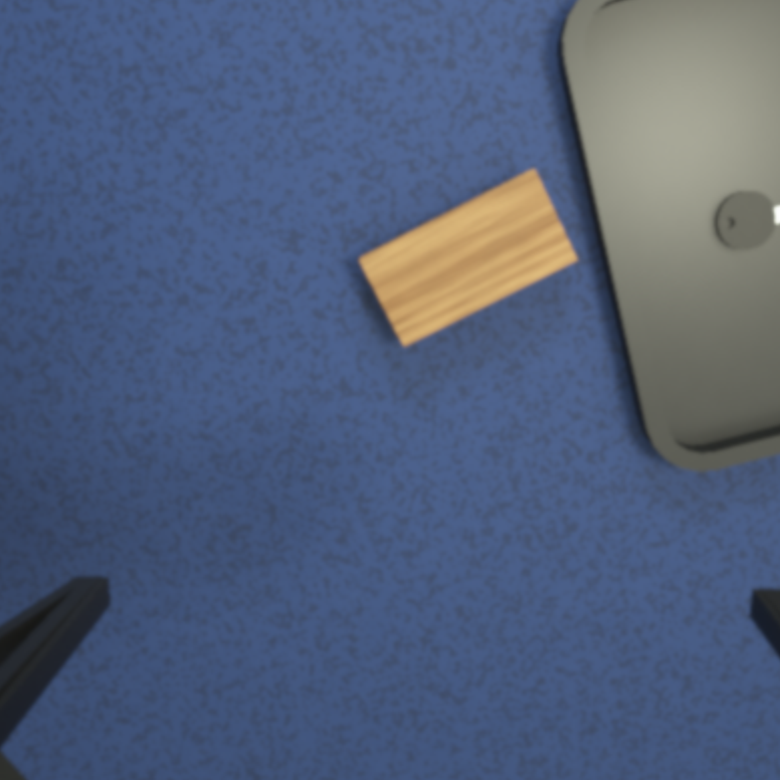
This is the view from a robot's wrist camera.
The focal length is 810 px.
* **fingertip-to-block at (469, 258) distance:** 19 centimeters
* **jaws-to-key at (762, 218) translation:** right 13 centimeters, then up 5 centimeters, then forward 20 centimeters
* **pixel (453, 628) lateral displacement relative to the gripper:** right 1 centimeter
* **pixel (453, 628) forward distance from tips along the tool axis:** 20 centimeters
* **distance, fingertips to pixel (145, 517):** 25 centimeters
